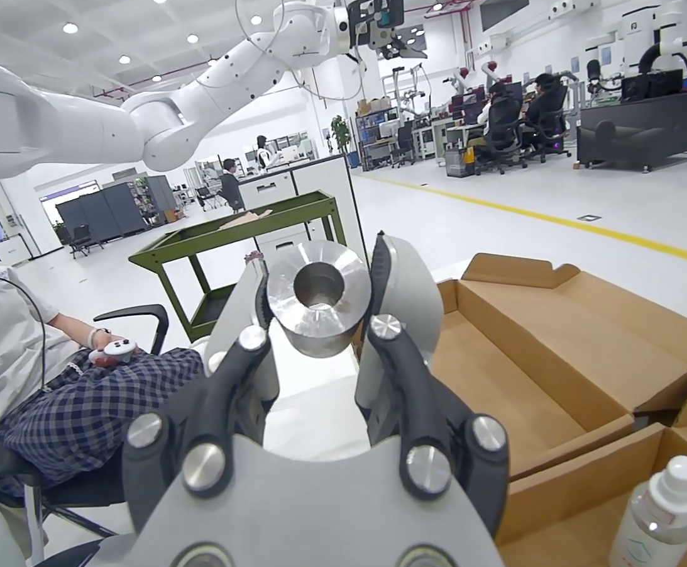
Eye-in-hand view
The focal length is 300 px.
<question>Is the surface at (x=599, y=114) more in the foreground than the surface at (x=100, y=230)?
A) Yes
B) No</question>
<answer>A</answer>
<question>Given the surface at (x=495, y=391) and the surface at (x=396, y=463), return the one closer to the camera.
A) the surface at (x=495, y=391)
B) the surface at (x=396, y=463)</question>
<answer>B</answer>
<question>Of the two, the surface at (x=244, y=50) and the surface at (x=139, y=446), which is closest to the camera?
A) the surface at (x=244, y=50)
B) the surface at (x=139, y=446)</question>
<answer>B</answer>
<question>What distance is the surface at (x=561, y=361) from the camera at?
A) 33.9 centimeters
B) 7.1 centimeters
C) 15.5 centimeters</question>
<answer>A</answer>
